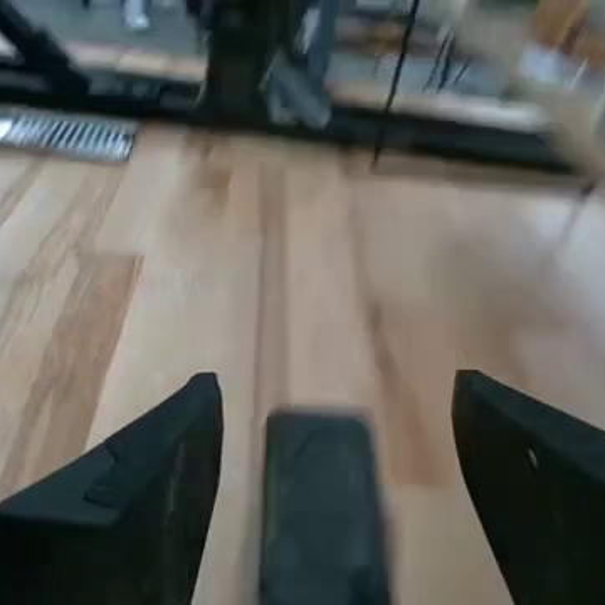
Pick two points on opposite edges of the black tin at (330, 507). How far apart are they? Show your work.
Real size: about 3.0 cm
Endpoints: (263, 507), (382, 507)
Apparent size = 382 - 263 = 119 px
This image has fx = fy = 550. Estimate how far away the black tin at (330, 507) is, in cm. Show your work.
Depth = focal length * real size / apparent size = 550 * 3.0 / 119 = 13.9 cm
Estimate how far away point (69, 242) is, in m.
0.335
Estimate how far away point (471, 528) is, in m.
0.226
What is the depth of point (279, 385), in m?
0.271
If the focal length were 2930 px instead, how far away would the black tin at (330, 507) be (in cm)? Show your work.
Depth = focal length * real size / apparent size = 2930 * 3.0 / 119 = 73.9 cm
